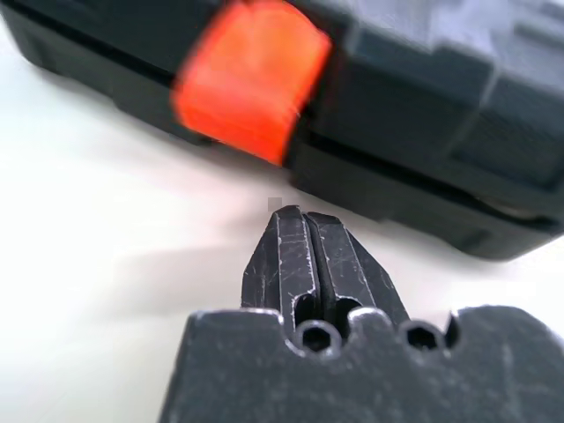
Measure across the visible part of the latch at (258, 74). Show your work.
True span ≈ 3.6 cm
Edge pixels: (193, 46), (310, 97)
Span in pixels = √((310 - 193)² + (97 - 46)²) = 128 px
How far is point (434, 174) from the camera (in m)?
0.10
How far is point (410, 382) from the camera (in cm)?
4.4
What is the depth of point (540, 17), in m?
0.13
